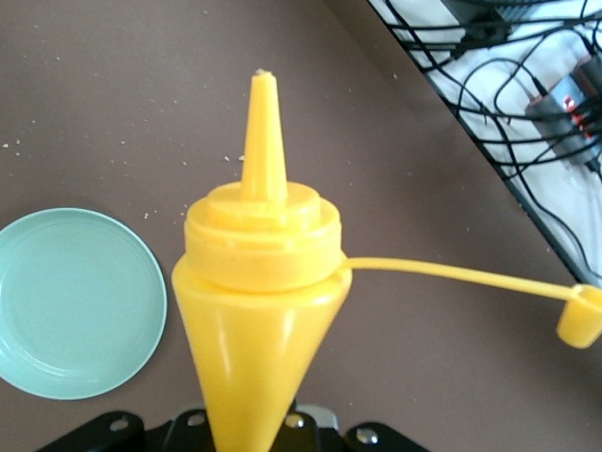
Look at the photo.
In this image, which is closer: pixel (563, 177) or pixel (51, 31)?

Pixel (51, 31) is nearer the lens.

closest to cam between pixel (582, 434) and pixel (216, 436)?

It's pixel (216, 436).

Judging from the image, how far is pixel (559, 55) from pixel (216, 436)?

Just about 59.1 cm.

